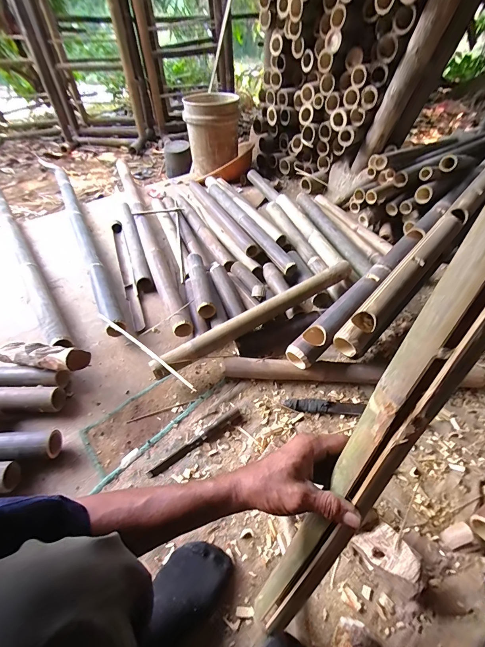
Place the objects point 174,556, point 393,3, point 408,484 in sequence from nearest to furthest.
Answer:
point 174,556
point 408,484
point 393,3

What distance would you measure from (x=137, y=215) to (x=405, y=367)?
1334 mm

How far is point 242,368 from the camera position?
0.80 metres

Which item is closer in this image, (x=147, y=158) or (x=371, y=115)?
(x=371, y=115)

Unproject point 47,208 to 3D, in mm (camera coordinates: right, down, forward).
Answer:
(-1260, -742, 1991)

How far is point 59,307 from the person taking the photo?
1.03 metres

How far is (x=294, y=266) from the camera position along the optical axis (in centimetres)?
104.4

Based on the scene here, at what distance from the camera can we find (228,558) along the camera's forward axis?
0.55 meters

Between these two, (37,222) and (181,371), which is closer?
(181,371)

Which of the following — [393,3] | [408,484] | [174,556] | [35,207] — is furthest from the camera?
[35,207]

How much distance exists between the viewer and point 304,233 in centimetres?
116.9

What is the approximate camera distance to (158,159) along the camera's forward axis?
93.75 inches

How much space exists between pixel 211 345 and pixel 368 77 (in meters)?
1.22

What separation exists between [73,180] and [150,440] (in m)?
2.16

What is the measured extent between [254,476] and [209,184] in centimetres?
136.1

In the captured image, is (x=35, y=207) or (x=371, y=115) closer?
(x=371, y=115)

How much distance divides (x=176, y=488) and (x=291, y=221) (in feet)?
3.59

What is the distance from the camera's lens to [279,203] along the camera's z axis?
1.31 m

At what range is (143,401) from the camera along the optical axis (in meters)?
0.79

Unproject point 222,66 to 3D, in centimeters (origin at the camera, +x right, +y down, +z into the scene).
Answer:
(-15.2, -191.7, 229.6)

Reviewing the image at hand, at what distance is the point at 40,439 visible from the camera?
66.5cm

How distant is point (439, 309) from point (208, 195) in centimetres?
131.8

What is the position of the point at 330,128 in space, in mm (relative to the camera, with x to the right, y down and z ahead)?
(386, -858, 1353)
